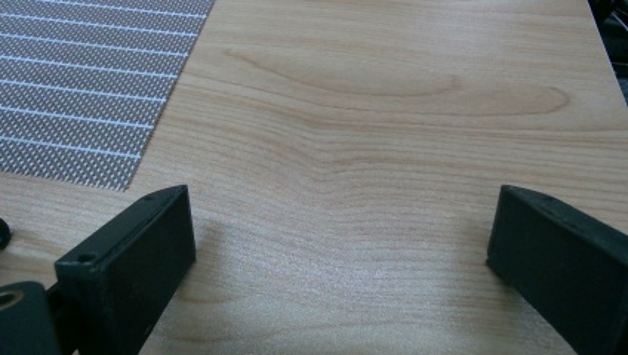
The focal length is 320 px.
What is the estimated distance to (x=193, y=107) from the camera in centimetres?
12.3

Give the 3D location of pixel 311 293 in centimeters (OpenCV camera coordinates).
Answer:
(0.0, 3.4, 9.3)

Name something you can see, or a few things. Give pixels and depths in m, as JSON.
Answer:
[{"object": "placemat", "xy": [74, 95], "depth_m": 0.126}]

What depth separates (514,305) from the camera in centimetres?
9.1

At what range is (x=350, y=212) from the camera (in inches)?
4.10

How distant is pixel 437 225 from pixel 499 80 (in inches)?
2.79

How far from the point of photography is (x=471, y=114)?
0.399 ft

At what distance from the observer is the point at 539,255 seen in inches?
2.75

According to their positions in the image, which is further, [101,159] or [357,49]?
[357,49]

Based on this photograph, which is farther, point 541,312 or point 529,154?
point 529,154

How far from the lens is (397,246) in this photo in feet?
0.326

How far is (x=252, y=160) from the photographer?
11.3cm

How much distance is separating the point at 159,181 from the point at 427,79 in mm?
109

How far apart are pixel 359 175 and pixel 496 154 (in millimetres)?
50

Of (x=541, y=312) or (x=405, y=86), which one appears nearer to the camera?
(x=541, y=312)

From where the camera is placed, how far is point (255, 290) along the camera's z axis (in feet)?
0.306

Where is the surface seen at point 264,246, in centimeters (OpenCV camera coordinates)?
(-1.5, 2.1, 9.9)

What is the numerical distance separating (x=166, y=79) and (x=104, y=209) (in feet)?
0.186
